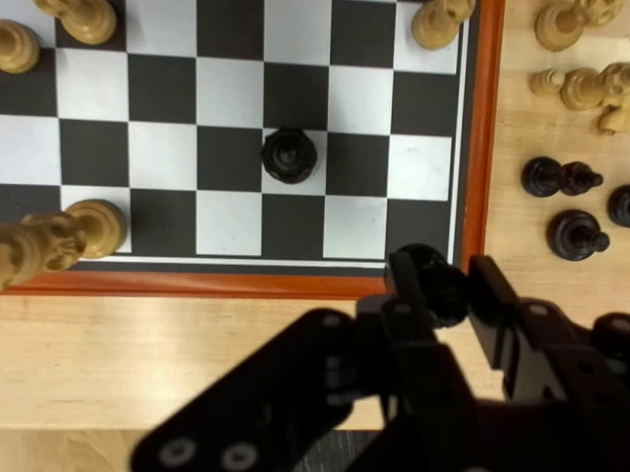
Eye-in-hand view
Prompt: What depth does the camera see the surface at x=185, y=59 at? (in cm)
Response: The surface at x=185, y=59 sits about 29.6 centimeters away.

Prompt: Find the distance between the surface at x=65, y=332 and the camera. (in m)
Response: It's about 0.340 meters away.

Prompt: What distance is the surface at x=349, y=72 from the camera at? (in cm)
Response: Approximately 29.8 centimeters.

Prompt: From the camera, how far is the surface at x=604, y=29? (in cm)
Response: 31.2 centimeters or so.

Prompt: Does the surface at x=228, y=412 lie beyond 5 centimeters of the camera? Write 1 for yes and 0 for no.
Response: 1

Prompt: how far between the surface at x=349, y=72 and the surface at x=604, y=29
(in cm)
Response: They're about 18.0 centimeters apart.

